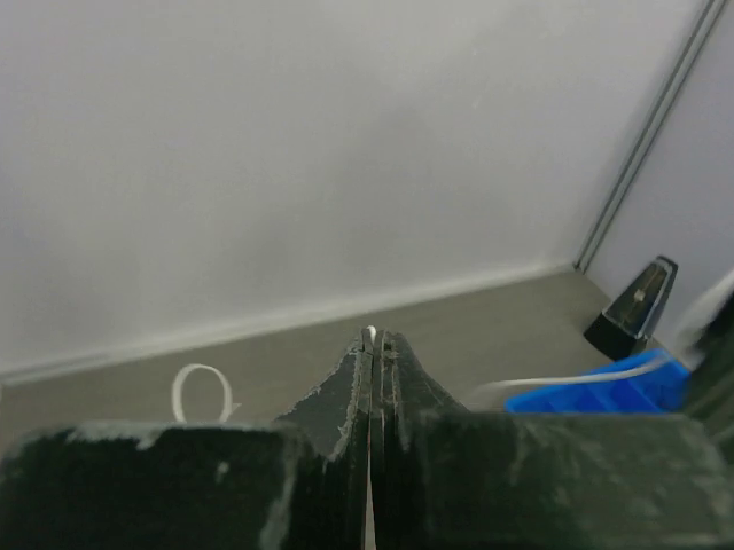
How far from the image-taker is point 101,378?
73.6cm

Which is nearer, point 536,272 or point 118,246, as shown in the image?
point 118,246

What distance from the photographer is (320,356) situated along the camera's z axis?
82.4cm

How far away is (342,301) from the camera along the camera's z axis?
92.0cm

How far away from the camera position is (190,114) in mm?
611

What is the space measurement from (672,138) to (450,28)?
549mm

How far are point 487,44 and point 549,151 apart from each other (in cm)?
27.1

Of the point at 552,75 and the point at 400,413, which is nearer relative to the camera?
the point at 400,413

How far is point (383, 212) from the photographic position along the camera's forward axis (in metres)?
0.831

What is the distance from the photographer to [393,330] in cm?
89.4

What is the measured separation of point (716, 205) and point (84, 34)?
3.298 feet

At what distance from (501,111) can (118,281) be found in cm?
63.8

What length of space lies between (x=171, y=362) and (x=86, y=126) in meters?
0.364

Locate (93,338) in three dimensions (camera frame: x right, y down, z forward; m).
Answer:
(-0.410, 0.096, 0.759)

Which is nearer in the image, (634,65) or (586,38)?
(586,38)

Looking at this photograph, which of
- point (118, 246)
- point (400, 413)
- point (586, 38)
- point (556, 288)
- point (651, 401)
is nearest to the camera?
point (400, 413)

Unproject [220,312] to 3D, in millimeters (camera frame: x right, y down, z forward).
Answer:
(-240, 61, 827)

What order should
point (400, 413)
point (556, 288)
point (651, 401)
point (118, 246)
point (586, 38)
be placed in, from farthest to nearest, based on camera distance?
point (556, 288), point (651, 401), point (586, 38), point (118, 246), point (400, 413)

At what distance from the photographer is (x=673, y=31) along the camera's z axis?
0.832m

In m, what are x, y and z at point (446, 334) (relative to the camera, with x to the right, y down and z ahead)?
(0.147, 0.109, 0.906)

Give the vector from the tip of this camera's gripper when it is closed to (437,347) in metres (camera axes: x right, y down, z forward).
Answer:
(0.122, 0.110, 0.726)

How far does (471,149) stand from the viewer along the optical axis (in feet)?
2.695

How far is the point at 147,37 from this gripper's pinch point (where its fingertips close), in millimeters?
538

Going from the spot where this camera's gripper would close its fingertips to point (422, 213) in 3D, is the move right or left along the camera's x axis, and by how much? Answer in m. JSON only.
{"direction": "right", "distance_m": 0.095}

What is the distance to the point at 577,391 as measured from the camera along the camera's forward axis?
0.760 m

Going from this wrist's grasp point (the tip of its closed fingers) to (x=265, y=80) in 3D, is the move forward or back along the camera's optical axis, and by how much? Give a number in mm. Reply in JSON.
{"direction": "forward", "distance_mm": 471}

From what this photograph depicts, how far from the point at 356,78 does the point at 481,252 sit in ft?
1.542
